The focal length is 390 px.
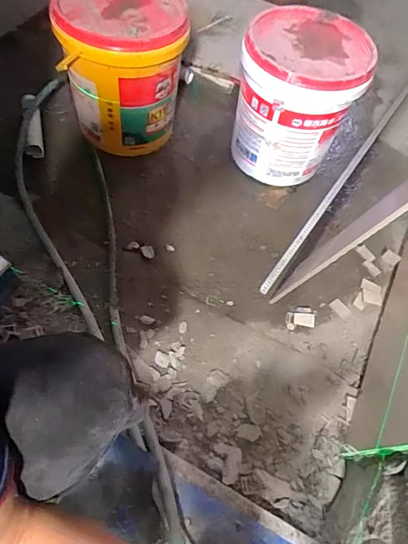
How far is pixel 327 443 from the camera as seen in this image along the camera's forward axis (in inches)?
30.08

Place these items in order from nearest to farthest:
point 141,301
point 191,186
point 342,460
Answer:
point 342,460 < point 141,301 < point 191,186

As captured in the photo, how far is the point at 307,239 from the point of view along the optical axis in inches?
41.34

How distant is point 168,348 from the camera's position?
0.833 meters

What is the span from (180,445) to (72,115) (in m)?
0.939

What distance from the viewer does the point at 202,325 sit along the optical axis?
34.41 inches

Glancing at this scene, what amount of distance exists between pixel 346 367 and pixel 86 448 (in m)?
0.701

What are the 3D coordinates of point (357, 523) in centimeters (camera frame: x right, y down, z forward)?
(23.4, 38.4, 58.9)

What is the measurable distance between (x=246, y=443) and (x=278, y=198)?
2.215 feet

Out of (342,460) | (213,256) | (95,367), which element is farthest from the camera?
(213,256)

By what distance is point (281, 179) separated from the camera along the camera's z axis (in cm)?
110.4

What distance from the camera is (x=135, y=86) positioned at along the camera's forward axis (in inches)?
35.61

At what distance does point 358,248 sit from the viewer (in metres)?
1.039

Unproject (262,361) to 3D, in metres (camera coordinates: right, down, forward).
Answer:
(0.128, 0.199, 0.853)

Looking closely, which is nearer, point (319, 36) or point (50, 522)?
point (50, 522)

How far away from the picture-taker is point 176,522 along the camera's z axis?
63.1 cm

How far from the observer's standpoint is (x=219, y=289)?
0.941 meters

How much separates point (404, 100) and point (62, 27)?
1.193m

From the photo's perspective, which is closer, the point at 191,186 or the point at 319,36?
the point at 319,36

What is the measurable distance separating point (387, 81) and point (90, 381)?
154.3cm

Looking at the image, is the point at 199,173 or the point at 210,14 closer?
the point at 199,173

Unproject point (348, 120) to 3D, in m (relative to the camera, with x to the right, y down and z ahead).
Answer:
(0.484, -0.511, 1.296)

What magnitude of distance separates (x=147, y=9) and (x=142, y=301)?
69.0 cm
